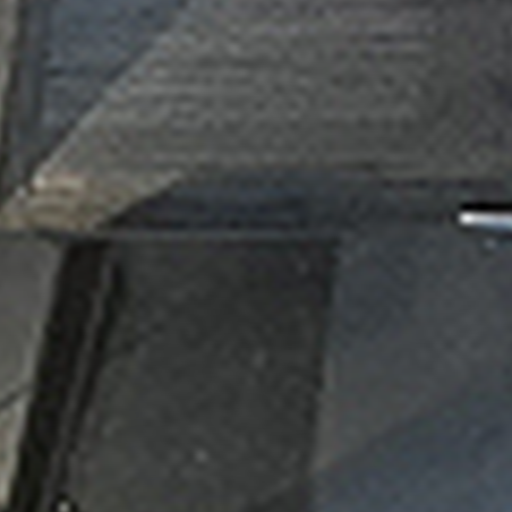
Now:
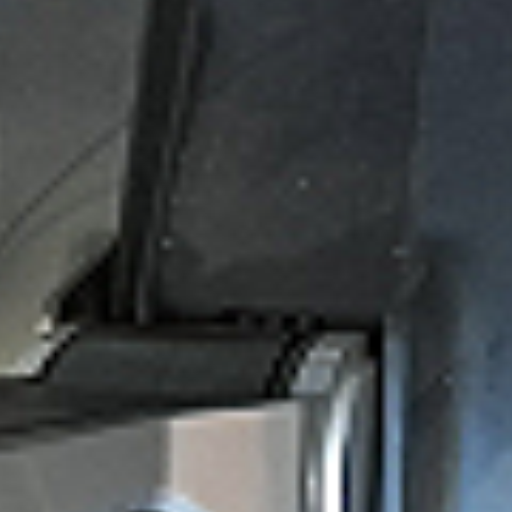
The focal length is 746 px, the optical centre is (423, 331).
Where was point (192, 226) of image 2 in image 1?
[87, 493]
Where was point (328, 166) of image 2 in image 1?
[230, 437]
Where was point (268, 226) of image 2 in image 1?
[166, 498]
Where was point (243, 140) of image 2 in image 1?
[146, 405]
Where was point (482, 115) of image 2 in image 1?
[379, 406]
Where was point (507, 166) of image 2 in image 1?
[403, 459]
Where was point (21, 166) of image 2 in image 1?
out of view
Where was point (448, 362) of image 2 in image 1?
out of view
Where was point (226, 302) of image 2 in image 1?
out of view
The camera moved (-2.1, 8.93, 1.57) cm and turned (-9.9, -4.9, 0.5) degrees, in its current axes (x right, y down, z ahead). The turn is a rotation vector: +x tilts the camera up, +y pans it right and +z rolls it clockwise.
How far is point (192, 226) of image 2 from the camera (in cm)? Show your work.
Match in image 1: (87, 493)
Lens distortion: small
Without the rotation = (87, 493) rotated by (9.9, 4.9, -0.5) degrees = (168, 361)
Disparity in y = 361 - 226 = 135 px
Pixels from centre = 361 - 331 = 30 px
Depth = (focal length · move down - pixels from centre · move ahead) / disparity = (746 · 8.93 - 30 · 1.57) / 135 = (6661.78 - 47.1) / 135 = 6614.68 / 135 = 49.0 cm
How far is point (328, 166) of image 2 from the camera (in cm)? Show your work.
Match in image 1: (230, 437)
Lens distortion: small
Without the rotation = (230, 437) rotated by (9.9, 4.9, -0.5) degrees = (299, 308)
Disparity in y = 308 - 166 = 142 px
Pixels from centre = 308 - 331 = -23 px
Depth = (focal length · move down - pixels from centre · move ahead) / disparity = (746 · 8.93 - (-23) · 1.57) / 142 = (6661.78 - (-36.11)) / 142 = 6697.89 / 142 = 47.2 cm
